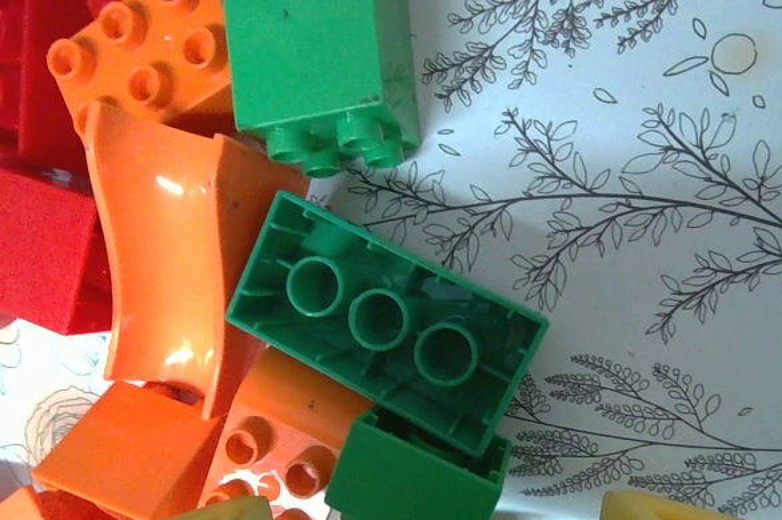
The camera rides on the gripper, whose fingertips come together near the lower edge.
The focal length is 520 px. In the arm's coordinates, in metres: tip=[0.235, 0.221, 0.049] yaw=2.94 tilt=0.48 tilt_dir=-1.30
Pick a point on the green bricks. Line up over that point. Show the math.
Green bricks: at (387, 320)
Where the gripper would land: (444, 505)
Offset right in the image ≈ -0.016 m
Offset up in the image ≈ 0.035 m
Image right, in the arm's axes = (cos(yaw), sin(yaw)) = (cos(2.94), sin(2.94)) = (-0.980, 0.200)
Image up, in the arm's axes = (-sin(yaw), cos(yaw)) = (-0.200, -0.980)
Move = offset right × image right + offset up × image up = -0.016 × (-0.980, 0.200) + 0.035 × (-0.200, -0.980) = (0.009, -0.038) m
New position = tip + move = (0.235, 0.221) + (0.009, -0.038) = (0.244, 0.183) m
Length of the move = √(0.009² + (-0.038)²) = 0.039 m
Lined up to begin with (within 0.02 m)? 0.039 ≥ 0.02, so no
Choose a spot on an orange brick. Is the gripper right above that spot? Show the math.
Orange brick: at (160, 267)
Where the gripper would land: (444, 505)
Offset right in the image ≈ -0.065 m
Offset up in the image ≈ 0.048 m
Image right, in the arm's axes = (cos(yaw), sin(yaw)) = (cos(2.94), sin(2.94)) = (-0.980, 0.200)
Image up, in the arm's axes = (-sin(yaw), cos(yaw)) = (-0.200, -0.980)
Move = offset right × image right + offset up × image up = -0.065 × (-0.980, 0.200) + 0.048 × (-0.200, -0.980) = (0.054, -0.060) m
New position = tip + move = (0.235, 0.221) + (0.054, -0.060) = (0.289, 0.161) m
Length of the move = √(0.054² + (-0.060)²) = 0.081 m
Lined up (within 0.02 m)? 0.081 ≥ 0.02, so no
